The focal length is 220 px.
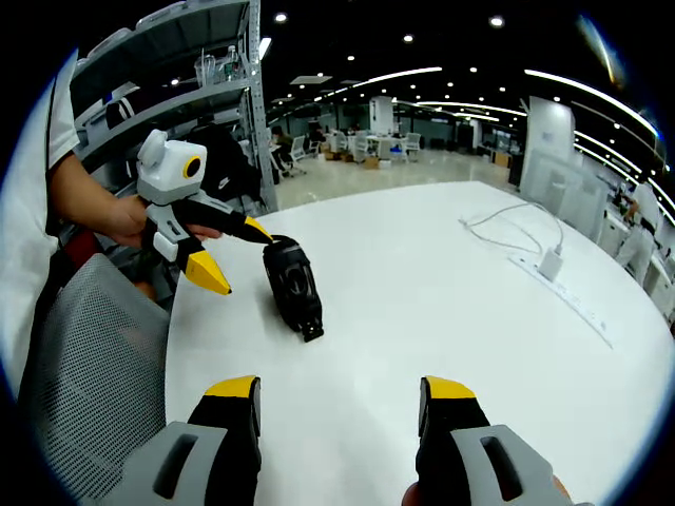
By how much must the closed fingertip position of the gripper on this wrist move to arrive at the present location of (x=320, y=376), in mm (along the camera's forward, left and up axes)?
(70, 23, -43)

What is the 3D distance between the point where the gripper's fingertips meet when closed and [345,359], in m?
0.091

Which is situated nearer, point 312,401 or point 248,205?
point 312,401

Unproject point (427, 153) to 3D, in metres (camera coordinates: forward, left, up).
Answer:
(4.419, -2.032, 2.645)

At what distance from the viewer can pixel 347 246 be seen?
0.382 metres

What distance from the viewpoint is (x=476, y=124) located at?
3942 mm

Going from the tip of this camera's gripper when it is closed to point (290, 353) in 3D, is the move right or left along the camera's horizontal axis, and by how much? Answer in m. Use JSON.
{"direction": "left", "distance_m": 0.056}

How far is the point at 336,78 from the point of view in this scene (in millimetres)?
3620

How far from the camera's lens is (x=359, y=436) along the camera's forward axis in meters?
0.147

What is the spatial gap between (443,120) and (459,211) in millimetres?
5629

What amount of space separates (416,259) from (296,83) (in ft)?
17.512

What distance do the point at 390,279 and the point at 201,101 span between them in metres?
1.184

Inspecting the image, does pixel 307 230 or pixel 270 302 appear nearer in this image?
pixel 270 302

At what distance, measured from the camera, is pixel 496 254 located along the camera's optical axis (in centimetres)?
35.2

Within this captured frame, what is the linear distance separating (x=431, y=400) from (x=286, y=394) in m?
0.148

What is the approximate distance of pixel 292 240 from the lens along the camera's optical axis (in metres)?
0.265

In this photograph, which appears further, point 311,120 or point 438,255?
point 311,120

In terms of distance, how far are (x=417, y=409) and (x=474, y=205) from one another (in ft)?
1.965

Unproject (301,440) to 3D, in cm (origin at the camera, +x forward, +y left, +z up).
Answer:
(14.4, 3.3, -14.5)

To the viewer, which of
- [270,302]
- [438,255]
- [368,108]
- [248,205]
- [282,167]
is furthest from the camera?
[368,108]

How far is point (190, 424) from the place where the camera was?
0.169 feet

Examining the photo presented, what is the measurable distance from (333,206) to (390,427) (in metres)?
0.485

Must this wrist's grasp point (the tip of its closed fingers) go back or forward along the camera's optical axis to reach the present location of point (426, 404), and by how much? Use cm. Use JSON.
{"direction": "back", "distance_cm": 4.8}

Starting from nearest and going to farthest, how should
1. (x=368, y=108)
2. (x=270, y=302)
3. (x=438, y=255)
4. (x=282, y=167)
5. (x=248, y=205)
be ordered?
(x=270, y=302)
(x=438, y=255)
(x=248, y=205)
(x=282, y=167)
(x=368, y=108)

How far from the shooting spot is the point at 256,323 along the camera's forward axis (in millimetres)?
260

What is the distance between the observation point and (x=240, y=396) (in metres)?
0.077

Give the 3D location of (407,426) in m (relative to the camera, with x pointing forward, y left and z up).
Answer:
(0.151, -0.058, -0.137)
